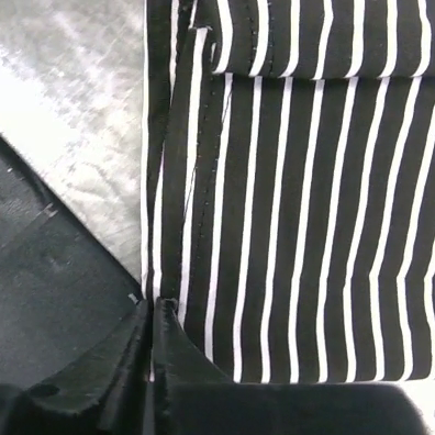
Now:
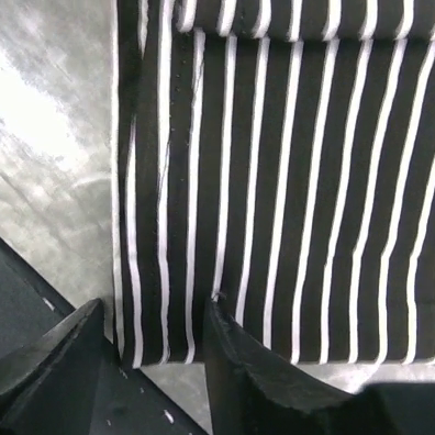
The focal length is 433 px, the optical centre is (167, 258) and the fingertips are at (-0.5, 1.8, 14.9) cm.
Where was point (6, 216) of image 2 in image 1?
[97, 210]
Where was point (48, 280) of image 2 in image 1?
[133, 274]
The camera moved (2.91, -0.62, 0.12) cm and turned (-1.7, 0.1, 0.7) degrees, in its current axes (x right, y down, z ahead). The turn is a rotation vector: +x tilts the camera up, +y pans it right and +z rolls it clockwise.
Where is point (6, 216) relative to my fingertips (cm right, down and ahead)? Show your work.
Match in image 1: (97, 210)
Lens distortion: small
With the camera's turn undone = (97, 210) rotated by (1.7, -0.1, -0.7) degrees = (95, 198)
Disparity in x = 95 - 6 = 89 px
Pixels from centre = 95 - 167 = -72 px
Depth = (focal length * move right - pixels from centre * move ahead) / disparity = (433 * 2.91 - (-72) * 0.12) / 89 = (1260.03 - (-8.64)) / 89 = 1268.67 / 89 = 14.3 cm
Right of the camera = (x - centre x) * depth / focal length = (6 - 167) * 14.3 / 433 = -5.3 cm
Down from the camera = (y - centre y) * depth / focal length = (216 - 258) * 14.3 / 433 = -1.4 cm
From the fingertips = (right, down, depth) - fingertips = (-5.3, -1.4, 14.3) - (-0.5, 1.8, 14.9) = (-4.8, -3.2, -0.6) cm
Is that point where the fingertips would close? no
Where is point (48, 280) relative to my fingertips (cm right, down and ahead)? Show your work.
Match in image 1: (133, 274)
Lens distortion: small
With the camera's turn undone = (133, 274) rotated by (1.7, -0.1, -0.7) degrees = (132, 262)
Disparity in x = 132 - 48 = 84 px
Pixels from centre = 132 - 167 = -35 px
Depth = (focal length * move right - pixels from centre * move ahead) / disparity = (433 * 2.91 - (-35) * 0.12) / 84 = (1260.03 - (-4.2)) / 84 = 1264.23 / 84 = 15.1 cm
Right of the camera = (x - centre x) * depth / focal length = (48 - 167) * 15.1 / 433 = -4.1 cm
Down from the camera = (y - centre y) * depth / focal length = (280 - 258) * 15.1 / 433 = 0.8 cm
From the fingertips = (right, down, depth) - fingertips = (-4.1, 0.8, 15.1) - (-0.5, 1.8, 14.9) = (-3.6, -1.0, 0.2) cm
Is that point where the fingertips would close? maybe
